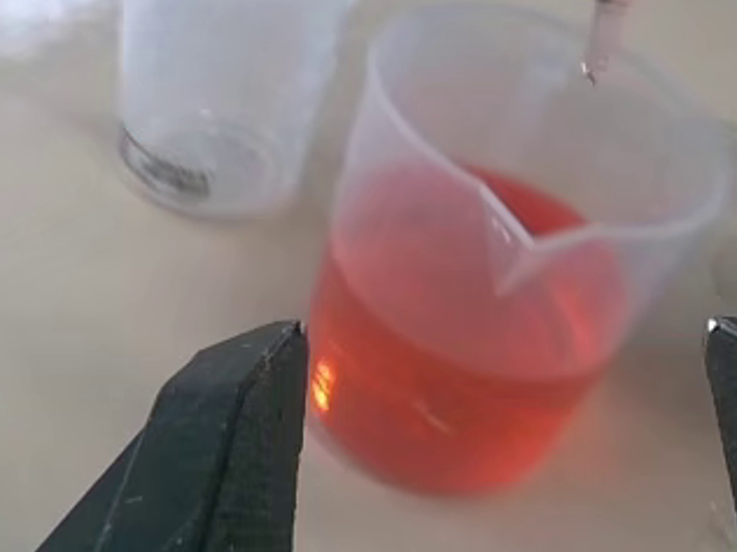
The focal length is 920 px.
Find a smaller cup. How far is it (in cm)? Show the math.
Position in the image: (232, 138)
Endpoints: (122, 45), (337, 45)
Span in pixels = 337 - 122 = 215 px
Real span ≈ 6.6 cm
Depth = focal length * real span / span in pixels = 920 * 6.6 / 215 = 28.2 cm
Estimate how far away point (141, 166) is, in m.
0.302
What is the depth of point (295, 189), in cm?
32.6
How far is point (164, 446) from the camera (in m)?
0.071
